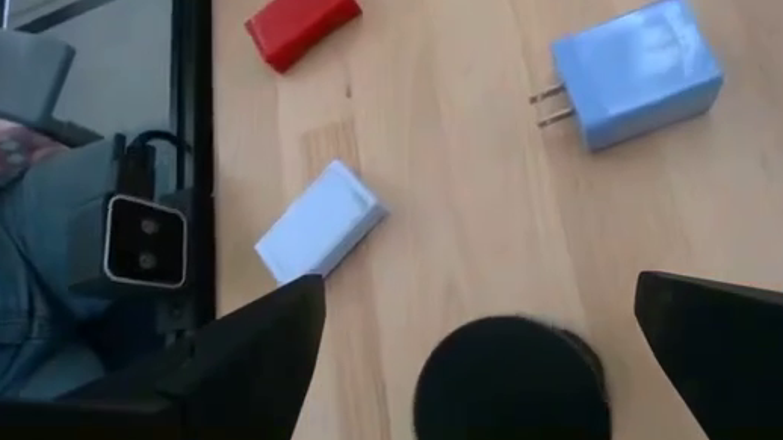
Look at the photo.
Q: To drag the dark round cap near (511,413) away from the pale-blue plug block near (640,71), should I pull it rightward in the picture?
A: No
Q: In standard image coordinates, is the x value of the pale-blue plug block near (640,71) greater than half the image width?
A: Yes
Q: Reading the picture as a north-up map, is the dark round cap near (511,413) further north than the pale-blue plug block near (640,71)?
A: No
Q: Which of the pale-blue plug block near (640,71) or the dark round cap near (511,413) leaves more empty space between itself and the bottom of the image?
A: The pale-blue plug block
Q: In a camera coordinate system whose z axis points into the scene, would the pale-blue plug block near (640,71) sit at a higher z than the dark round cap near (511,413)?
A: Yes
